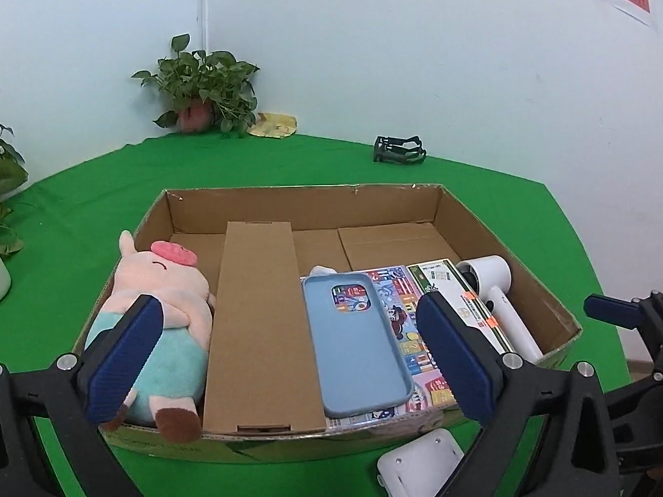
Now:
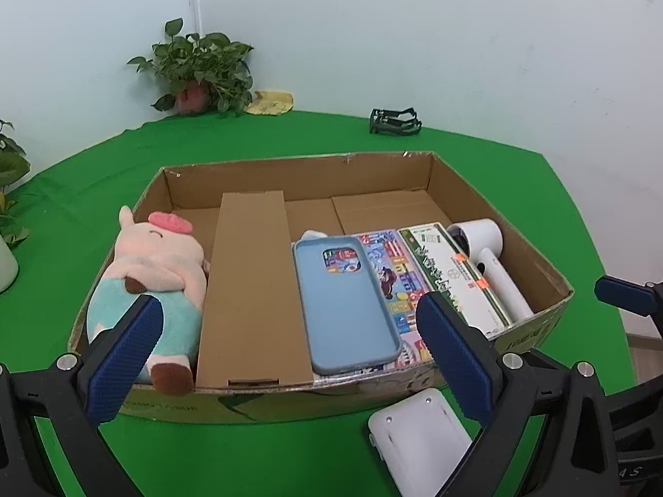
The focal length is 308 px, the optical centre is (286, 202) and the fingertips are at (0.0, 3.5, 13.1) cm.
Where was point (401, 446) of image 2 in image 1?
[411, 486]
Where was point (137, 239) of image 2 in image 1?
[139, 270]
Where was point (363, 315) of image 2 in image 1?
[374, 357]
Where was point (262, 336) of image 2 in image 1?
[272, 380]
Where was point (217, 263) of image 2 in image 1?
[223, 299]
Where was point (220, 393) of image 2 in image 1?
[229, 439]
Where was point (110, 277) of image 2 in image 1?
[110, 311]
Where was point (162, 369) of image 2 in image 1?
[168, 415]
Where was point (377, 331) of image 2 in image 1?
[388, 373]
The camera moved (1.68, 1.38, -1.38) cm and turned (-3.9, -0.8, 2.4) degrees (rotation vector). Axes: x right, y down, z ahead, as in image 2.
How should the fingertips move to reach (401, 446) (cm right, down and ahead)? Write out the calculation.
Same point in image 1: (411, 486)
Lens distortion: too large to triangulate
Depth by eye ≈ 16.4 cm
Right of the camera ≈ 8.7 cm
Down from the camera ≈ 18.4 cm
From the fingertips = (right, down, depth) - fingertips = (8.7, 18.4, 16.4) - (0.0, 3.5, 13.1) = (8.7, 14.9, 3.3) cm
Is that point where the fingertips would close? no
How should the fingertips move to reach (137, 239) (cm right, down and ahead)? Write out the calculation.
Same point in image 1: (139, 270)
Lens distortion: too large to triangulate
Depth by eye ≈ 27.2 cm
Right of the camera ≈ -14.4 cm
Down from the camera ≈ 3.6 cm
From the fingertips = (right, down, depth) - fingertips = (-14.4, 3.6, 27.2) - (0.0, 3.5, 13.1) = (-14.4, 0.1, 14.1) cm
Is that point where the fingertips would close? no
